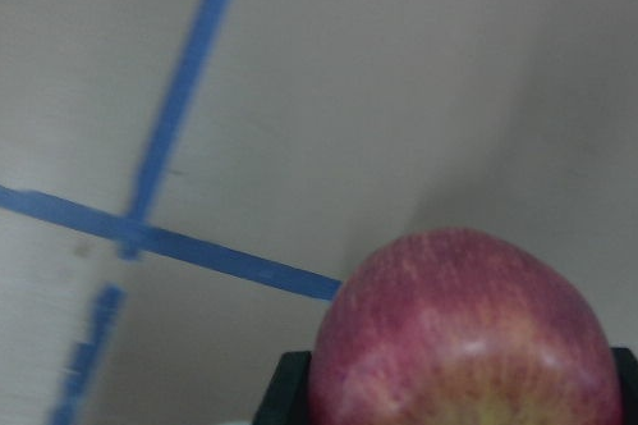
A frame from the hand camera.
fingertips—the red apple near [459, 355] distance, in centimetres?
About 3.9 cm
